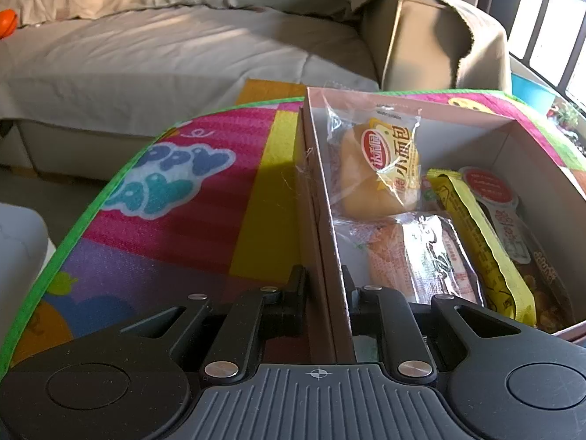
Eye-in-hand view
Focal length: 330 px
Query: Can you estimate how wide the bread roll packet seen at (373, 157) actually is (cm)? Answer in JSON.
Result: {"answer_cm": 5.8}
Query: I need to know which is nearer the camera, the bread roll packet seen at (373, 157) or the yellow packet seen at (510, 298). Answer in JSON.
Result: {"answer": "yellow packet"}
